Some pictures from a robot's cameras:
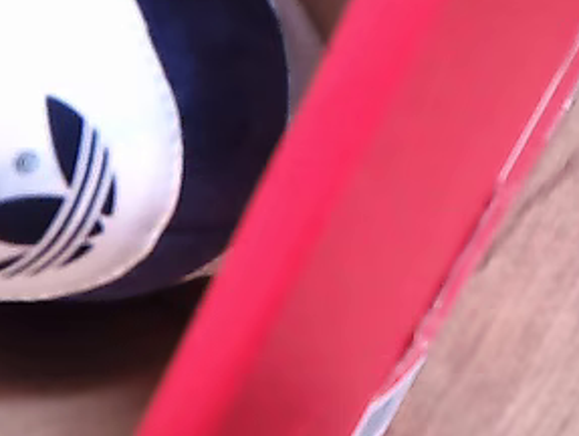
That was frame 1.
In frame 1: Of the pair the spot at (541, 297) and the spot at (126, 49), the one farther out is the spot at (541, 297).
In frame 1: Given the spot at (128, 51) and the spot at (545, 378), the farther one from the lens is the spot at (545, 378).
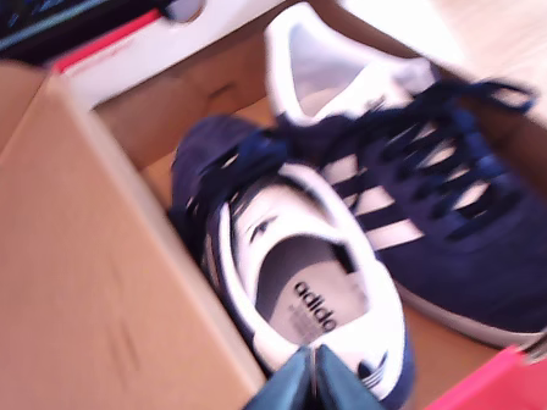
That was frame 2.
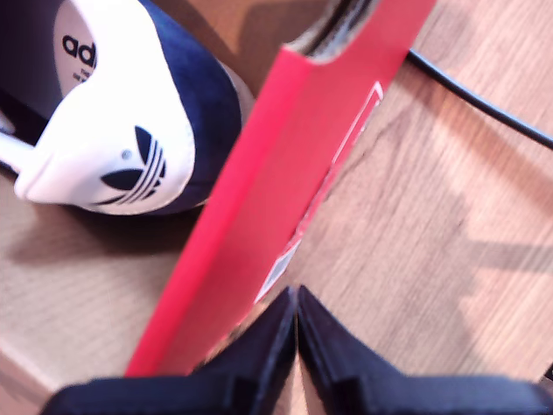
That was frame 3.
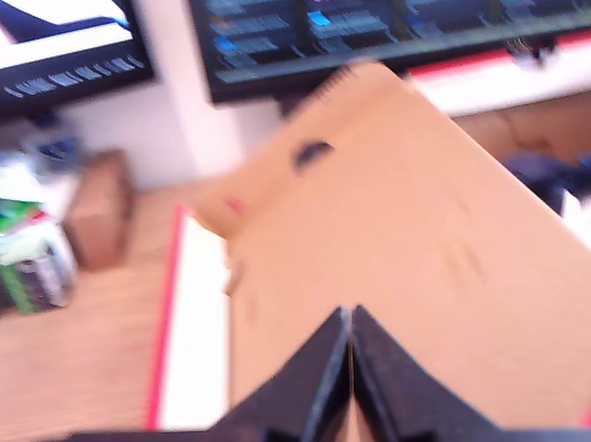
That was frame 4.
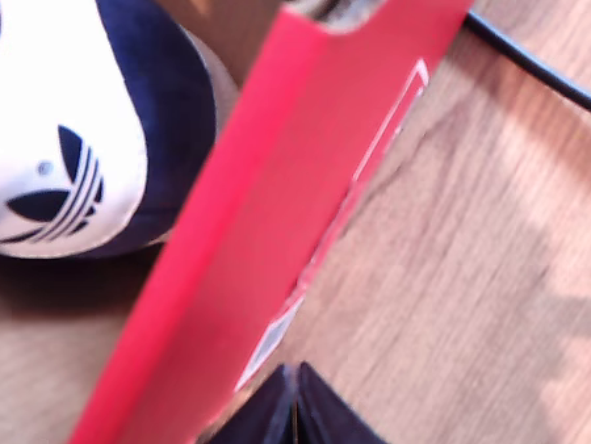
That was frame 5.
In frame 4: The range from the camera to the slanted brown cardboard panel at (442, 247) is 10.4 inches.
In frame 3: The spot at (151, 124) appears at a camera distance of 4.0 inches.
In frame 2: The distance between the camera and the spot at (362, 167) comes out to 13.4 inches.
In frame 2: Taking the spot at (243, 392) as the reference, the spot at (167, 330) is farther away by 1.4 inches.
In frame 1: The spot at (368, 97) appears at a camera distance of 2.6 inches.
